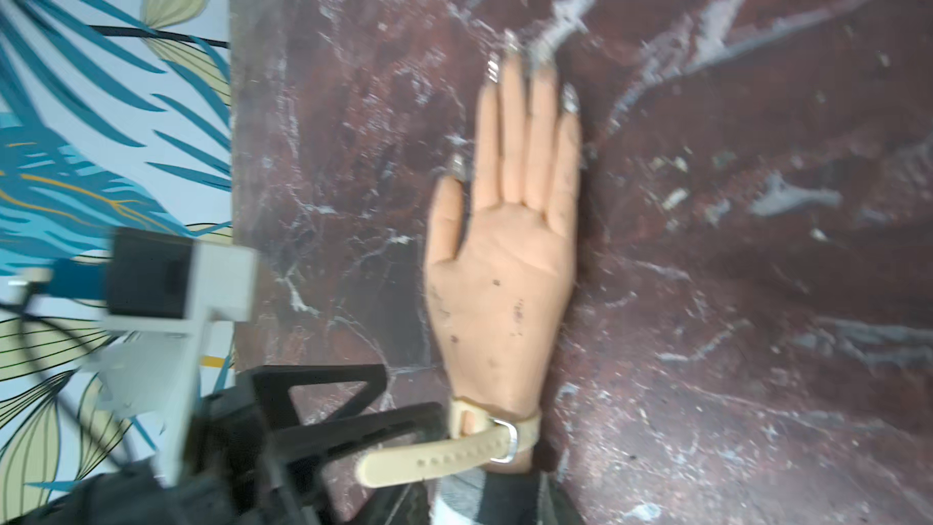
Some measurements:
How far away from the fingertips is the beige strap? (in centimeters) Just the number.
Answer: 5.2
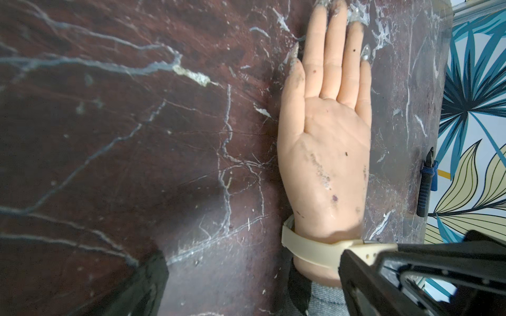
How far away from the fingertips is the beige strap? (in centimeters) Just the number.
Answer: 5.4
